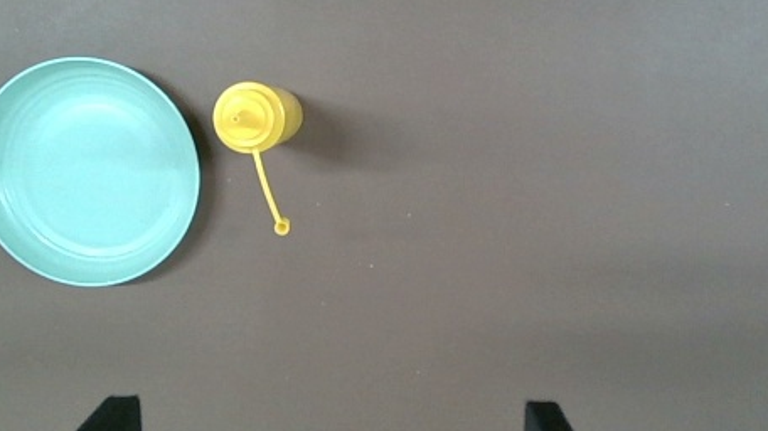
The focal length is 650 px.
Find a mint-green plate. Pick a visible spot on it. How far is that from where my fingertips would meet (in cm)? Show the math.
Where the fingertips would meet: pixel (338, 414), depth: about 16.4 cm
Mint-green plate: pixel (83, 159), depth: about 57.4 cm
Ahead = object depth - fingertip depth = 57.4 - 16.4 = 41.0 cm
Right of the fingertips: about -25.3 cm
Down from the fingertips: about -7.6 cm
Straight-line distance = sqrt(ahead^2 + right^2 + down^2) = sqrt(41.0^2 + (-25.3)^2 + (-7.6)^2) = 48.8 cm
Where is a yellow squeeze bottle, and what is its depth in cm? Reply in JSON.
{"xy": [255, 117], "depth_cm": 42.3}
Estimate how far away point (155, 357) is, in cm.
60.2
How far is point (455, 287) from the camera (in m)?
0.586
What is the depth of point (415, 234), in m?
0.580
